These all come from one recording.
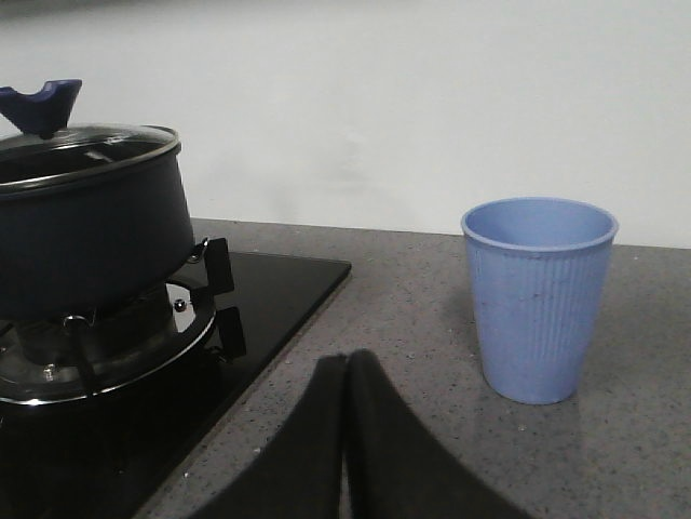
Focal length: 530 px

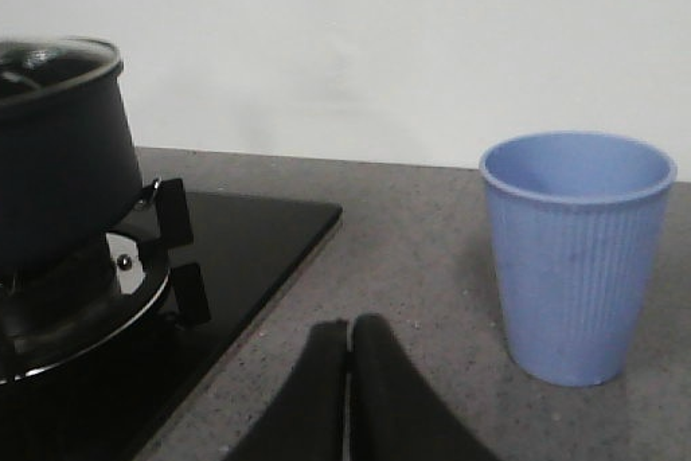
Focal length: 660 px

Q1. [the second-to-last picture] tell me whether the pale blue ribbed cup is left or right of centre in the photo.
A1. right

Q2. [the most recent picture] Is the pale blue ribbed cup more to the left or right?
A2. right

